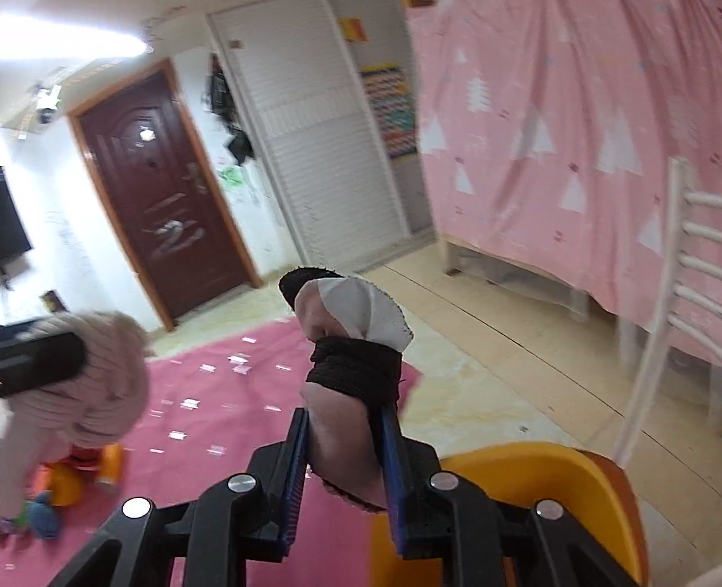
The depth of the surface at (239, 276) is 271.5 centimeters.
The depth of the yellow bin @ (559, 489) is 24.1 centimeters.
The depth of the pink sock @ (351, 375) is 12.0 centimeters.
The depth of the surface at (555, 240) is 117.3 centimeters.
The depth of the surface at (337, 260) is 233.8 centimeters.
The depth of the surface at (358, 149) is 214.1 centimeters.
